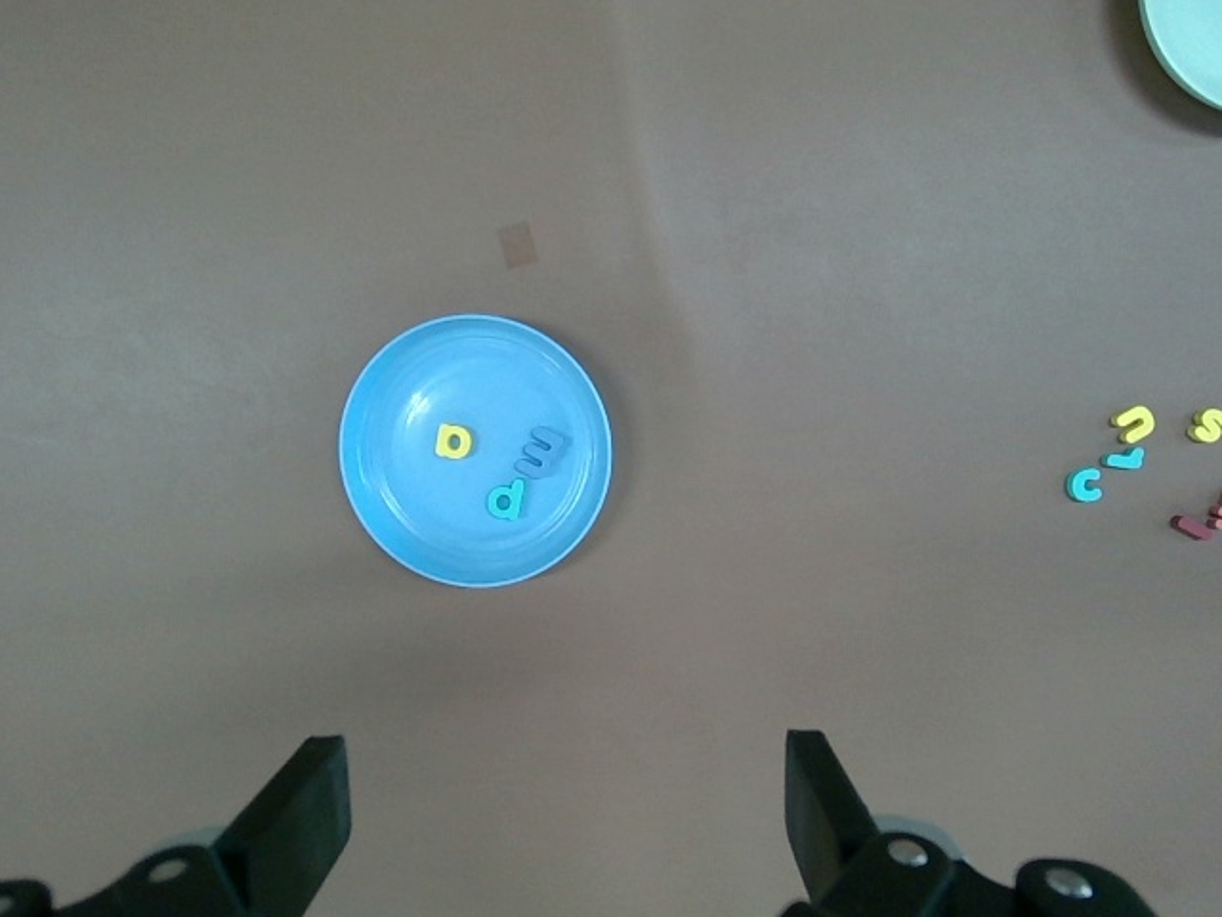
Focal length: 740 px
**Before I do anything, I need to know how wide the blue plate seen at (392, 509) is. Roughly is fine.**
20 cm

